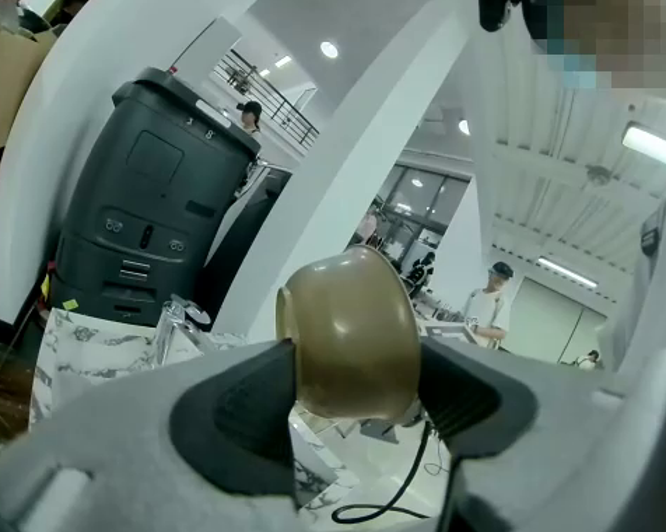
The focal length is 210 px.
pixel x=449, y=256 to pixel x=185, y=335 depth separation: 4.01 m
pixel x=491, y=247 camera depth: 4.03 m
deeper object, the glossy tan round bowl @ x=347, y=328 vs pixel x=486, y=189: pixel x=486, y=189
